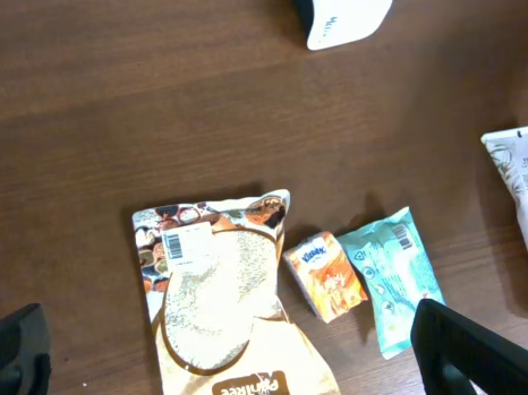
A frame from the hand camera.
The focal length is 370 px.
Q1. Pushing the barcode at (399,230) rightward: does that bring it nearer the image centre?
A1. no

Q2. Which would a vertical shutter slit moving right-to-left across the frame expose first, the tube at (522,147) or the barcode at (399,230)?
A2. the tube

Q3. As the camera sees it, are both 'the gripper isn't right of the tube at (522,147)' and 'the tube at (522,147) isn't left of the gripper' true?
A3. yes

